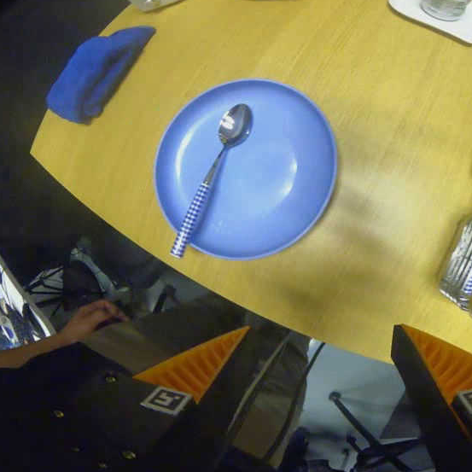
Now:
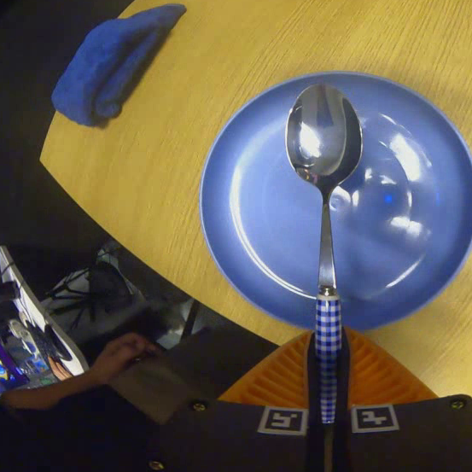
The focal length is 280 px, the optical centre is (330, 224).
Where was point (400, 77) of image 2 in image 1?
[294, 81]
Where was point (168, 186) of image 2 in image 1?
[134, 166]
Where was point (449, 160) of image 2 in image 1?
[316, 136]
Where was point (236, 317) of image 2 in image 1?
[177, 259]
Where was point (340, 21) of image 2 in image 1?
[259, 42]
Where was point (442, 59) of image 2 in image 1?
[328, 65]
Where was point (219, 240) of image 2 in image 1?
[165, 197]
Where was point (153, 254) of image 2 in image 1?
[120, 218]
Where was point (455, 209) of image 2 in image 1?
[320, 169]
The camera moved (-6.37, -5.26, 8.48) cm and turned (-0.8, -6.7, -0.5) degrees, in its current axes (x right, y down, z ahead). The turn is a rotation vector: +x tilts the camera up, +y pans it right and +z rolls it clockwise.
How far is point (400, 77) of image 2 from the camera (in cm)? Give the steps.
In image 1: (294, 81)
Lens distortion: too large to triangulate
Depth by eye ≈ 19.4 cm
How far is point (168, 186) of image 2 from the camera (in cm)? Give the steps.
In image 1: (134, 166)
Lens distortion: too large to triangulate
Depth by eye ≈ 23.6 cm
